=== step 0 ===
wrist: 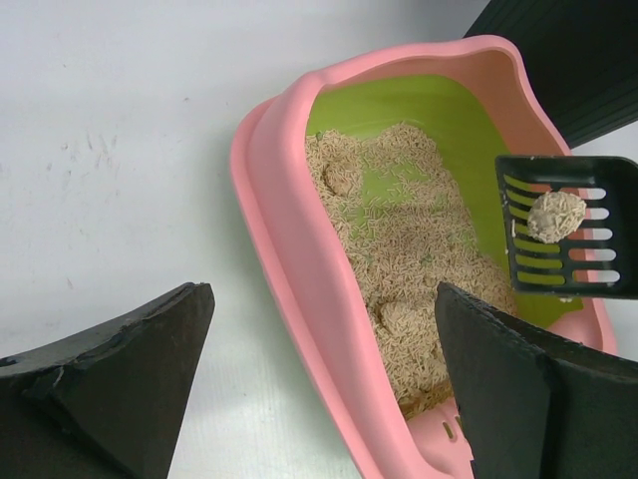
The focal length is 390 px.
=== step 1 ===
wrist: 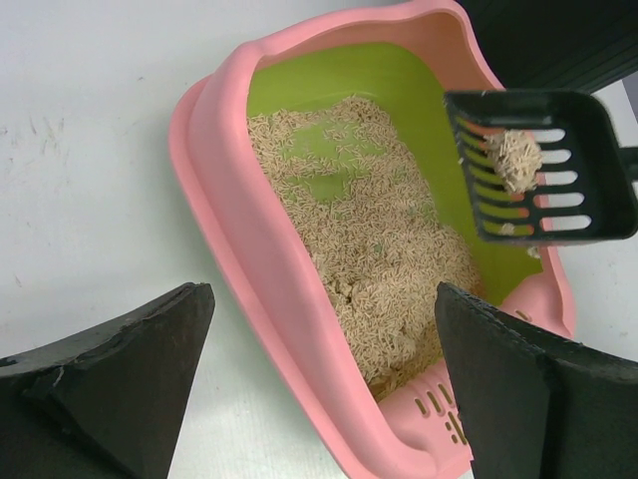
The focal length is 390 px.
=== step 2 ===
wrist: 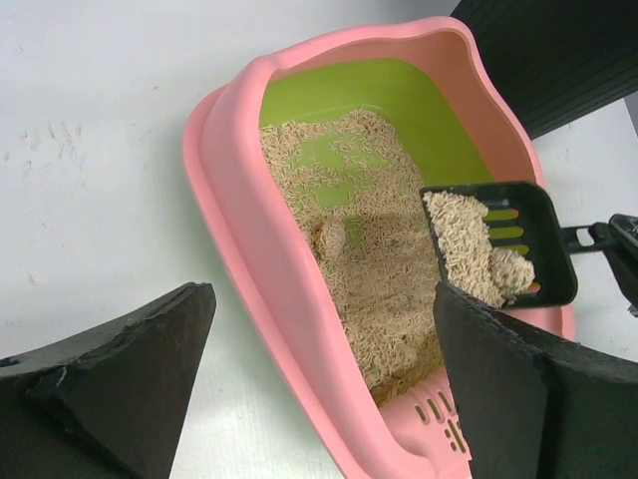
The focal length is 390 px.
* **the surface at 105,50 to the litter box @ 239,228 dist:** 24.5 cm
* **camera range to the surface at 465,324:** 11.3 cm
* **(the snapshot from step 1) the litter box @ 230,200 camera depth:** 23.9 cm
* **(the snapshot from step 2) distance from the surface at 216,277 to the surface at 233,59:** 23.2 cm
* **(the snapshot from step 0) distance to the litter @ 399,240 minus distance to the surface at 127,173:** 5.8 cm
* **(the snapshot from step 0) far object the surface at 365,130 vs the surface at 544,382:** the surface at 365,130
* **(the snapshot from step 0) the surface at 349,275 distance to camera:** 23.2 cm
